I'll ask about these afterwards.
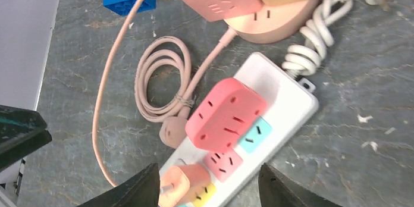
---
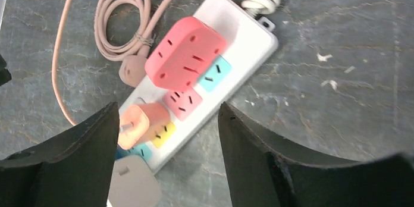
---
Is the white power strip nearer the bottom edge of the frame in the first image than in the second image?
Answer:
Yes
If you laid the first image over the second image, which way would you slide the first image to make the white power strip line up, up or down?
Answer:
Up
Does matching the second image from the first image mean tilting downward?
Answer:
Yes
